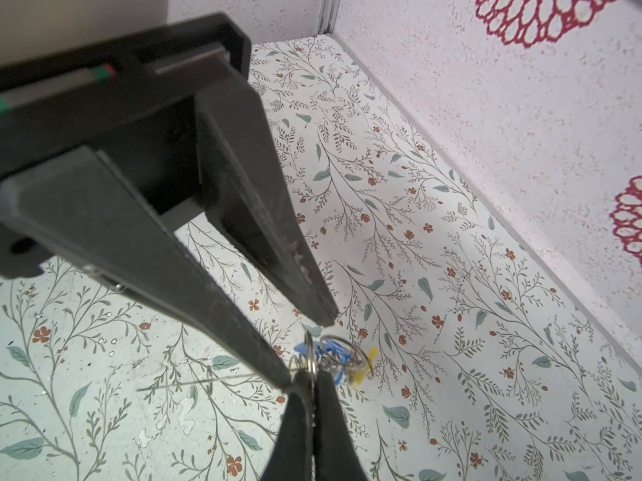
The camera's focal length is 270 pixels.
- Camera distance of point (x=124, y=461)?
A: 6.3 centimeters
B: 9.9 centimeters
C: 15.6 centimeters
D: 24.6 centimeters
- D
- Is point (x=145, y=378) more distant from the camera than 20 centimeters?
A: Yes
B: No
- A
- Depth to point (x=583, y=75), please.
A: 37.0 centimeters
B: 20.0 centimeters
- A
